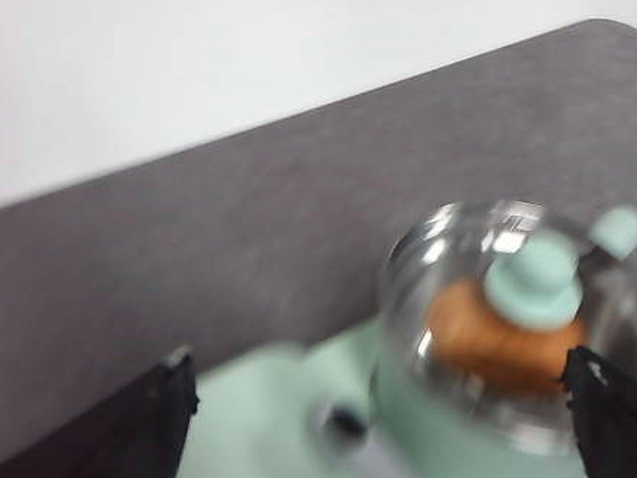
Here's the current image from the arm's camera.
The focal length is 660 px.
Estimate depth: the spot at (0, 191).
60.6 centimeters
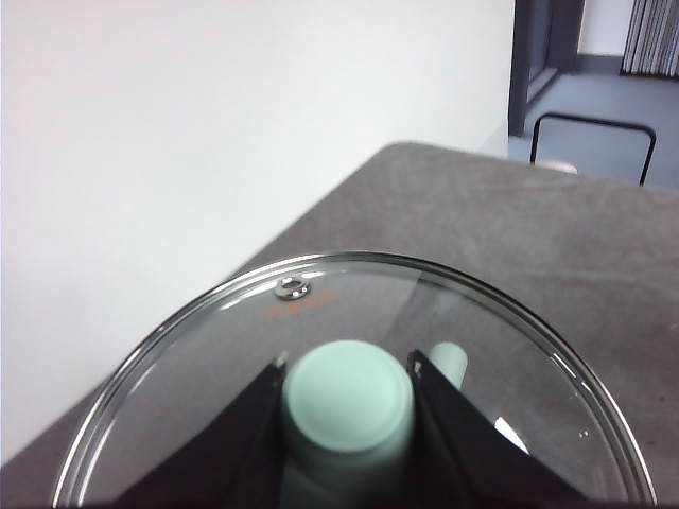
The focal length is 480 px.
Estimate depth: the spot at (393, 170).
85.5 centimeters
